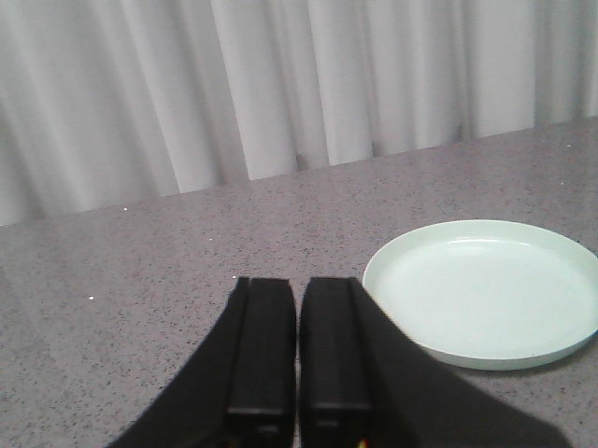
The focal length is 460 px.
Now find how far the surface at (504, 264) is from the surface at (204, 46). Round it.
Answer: 0.52 m.
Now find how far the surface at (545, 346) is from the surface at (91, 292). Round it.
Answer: 0.44 m.
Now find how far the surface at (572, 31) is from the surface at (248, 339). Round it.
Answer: 0.77 m.
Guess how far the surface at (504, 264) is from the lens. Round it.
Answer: 0.40 m.
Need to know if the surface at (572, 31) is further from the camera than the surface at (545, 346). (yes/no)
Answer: Yes.
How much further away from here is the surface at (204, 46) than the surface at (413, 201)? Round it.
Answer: 0.13 m.
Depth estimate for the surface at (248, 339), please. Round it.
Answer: 0.09 m.
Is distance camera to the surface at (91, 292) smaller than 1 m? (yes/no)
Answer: Yes.
